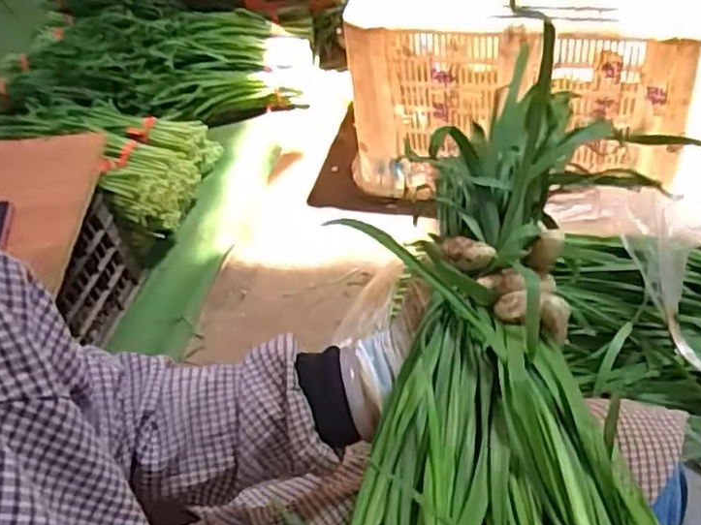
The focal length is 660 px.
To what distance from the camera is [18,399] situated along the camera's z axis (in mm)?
287

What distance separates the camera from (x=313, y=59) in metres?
1.524

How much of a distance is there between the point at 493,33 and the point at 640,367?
60.6 cm

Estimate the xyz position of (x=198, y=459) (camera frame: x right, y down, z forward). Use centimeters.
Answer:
(-9.4, 12.5, 42.0)

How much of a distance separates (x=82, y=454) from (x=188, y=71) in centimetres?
122.9

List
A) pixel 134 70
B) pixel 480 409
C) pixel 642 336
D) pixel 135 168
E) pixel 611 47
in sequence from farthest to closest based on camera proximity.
pixel 134 70, pixel 135 168, pixel 611 47, pixel 642 336, pixel 480 409

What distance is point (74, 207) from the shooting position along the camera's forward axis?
102.1 cm

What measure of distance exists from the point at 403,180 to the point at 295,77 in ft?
1.232

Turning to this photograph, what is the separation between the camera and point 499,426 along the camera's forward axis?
0.350 m

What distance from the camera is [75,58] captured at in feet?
4.834

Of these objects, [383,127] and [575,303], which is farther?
[383,127]

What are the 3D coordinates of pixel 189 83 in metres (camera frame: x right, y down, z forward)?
(-0.309, -0.345, 1.427)

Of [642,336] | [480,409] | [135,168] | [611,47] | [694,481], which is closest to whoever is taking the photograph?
[480,409]

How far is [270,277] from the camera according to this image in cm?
120.3

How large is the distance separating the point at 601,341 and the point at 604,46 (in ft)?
1.690

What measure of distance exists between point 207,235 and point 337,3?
2.125 feet

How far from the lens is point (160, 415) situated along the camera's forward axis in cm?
41.8

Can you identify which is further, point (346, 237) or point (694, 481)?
point (346, 237)

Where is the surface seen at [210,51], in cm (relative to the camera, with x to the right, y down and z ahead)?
(-27.3, -41.9, 146.6)

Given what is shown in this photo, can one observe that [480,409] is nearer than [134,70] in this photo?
Yes

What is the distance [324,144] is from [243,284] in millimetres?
374

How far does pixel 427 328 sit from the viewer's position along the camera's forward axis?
1.341 ft

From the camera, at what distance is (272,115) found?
145.5 cm
